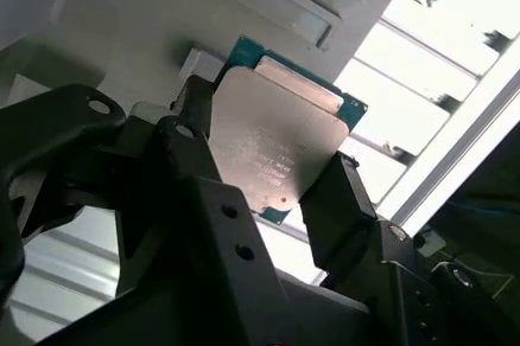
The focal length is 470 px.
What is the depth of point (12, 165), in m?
0.077
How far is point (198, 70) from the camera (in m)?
0.238
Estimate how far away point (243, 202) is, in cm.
9.1
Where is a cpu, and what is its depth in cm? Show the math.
Pixel: (273, 145)
Opposite edges: (211, 100), (324, 166)
Apparent span = sqrt((324 - 211)**2 + (166 - 100)**2) = 131 px
Real span ~ 4.1 cm
Distance = focal length * real span / apparent span = 470 * 4.1 / 131 = 14.7 cm
